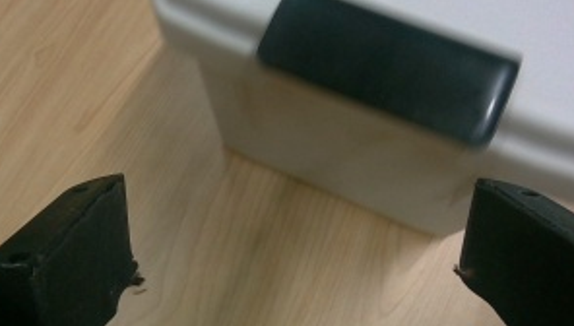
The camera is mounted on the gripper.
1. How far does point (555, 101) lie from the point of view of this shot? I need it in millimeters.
125 mm
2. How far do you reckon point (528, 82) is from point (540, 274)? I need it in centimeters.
6.9 cm
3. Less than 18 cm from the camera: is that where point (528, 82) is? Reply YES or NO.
YES
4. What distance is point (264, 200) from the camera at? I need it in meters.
0.261 m
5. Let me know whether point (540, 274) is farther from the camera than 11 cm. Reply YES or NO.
NO
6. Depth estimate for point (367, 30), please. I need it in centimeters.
12.9 cm
